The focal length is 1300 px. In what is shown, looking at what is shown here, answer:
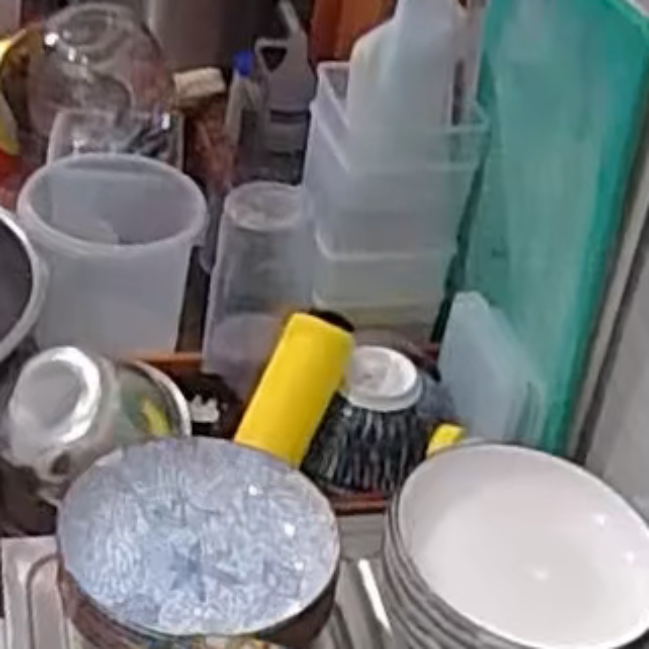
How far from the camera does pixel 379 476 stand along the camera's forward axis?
3.626ft

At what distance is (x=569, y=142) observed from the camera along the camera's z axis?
1.069 meters

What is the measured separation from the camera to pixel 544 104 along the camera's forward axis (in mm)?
1079

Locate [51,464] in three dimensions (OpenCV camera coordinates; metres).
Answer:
(-0.218, 0.111, 1.017)

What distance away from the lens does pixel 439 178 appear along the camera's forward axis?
121.0 centimetres

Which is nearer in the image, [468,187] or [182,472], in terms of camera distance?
[182,472]

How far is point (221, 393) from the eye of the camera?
1.131 metres

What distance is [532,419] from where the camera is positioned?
114.0 cm

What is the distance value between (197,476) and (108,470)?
7.0 cm

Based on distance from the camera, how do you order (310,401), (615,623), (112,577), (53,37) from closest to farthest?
(112,577) → (615,623) → (310,401) → (53,37)

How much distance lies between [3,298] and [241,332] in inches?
9.74

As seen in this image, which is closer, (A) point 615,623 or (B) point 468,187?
(A) point 615,623

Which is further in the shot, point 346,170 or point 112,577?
point 346,170

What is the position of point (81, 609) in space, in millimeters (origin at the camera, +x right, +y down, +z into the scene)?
(-162, 191, 848)

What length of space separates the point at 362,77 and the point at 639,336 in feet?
1.133

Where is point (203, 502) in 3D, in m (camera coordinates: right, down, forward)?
(-0.091, 0.134, 0.968)

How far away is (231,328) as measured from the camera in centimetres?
116.2

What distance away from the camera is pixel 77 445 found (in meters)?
1.034

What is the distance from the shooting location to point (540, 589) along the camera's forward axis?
103.0 cm

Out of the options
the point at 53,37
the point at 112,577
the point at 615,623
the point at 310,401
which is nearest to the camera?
the point at 112,577

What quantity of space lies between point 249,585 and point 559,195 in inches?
16.53

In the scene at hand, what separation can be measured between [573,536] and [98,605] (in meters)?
0.369

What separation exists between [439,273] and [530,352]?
0.134m
